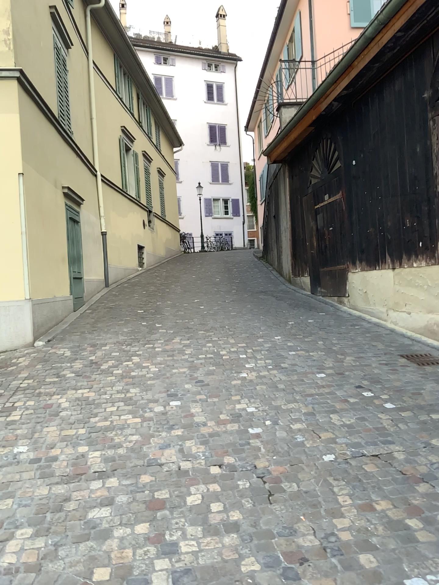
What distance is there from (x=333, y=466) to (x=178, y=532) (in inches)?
43.5

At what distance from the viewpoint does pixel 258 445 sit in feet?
11.0

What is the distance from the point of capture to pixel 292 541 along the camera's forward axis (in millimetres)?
2301

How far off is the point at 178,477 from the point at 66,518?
2.22 ft

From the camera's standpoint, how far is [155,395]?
4.43 meters

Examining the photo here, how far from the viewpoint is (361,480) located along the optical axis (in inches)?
112

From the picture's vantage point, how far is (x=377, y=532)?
2352 mm

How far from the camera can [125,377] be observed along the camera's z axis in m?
4.98

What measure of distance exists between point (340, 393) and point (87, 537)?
2.60 metres

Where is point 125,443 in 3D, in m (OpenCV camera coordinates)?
(-0.66, 1.07, 3.43)

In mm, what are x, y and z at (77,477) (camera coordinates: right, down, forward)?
(-867, 1137, 2967)

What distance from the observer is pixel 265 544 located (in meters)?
2.29

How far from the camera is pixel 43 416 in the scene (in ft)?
13.0

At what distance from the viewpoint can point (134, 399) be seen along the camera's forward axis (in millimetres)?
4316

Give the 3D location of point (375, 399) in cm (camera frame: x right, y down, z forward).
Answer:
(130, 92, 411)
